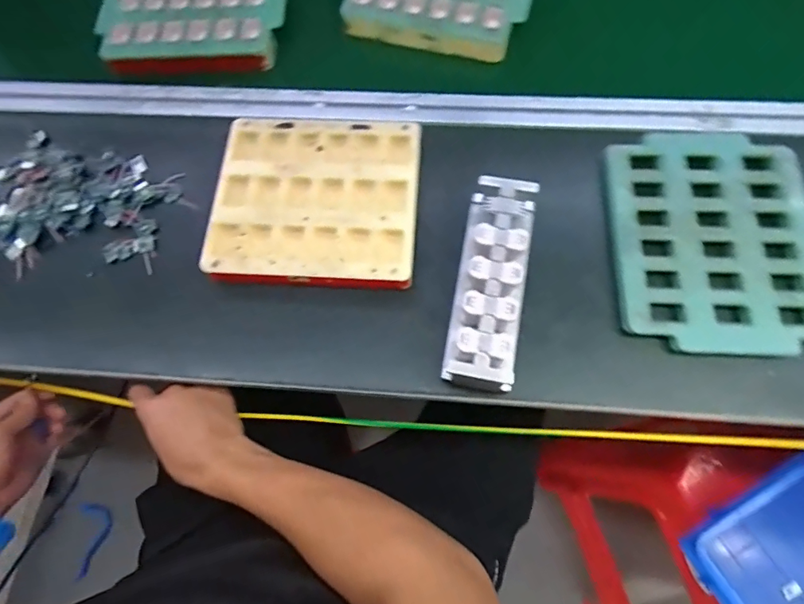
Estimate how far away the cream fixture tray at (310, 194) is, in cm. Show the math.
Edges: (211, 204), (416, 203)
True size ~ 20.4 cm
Size in the image = sqrt((416 - 211)**2 + (204 - 203)**2) = 205 px
Focal length ~ 470 px
Distance from the camera = focal length * true size / size in the image = 470 * 20.4 / 205 = 46.8 cm
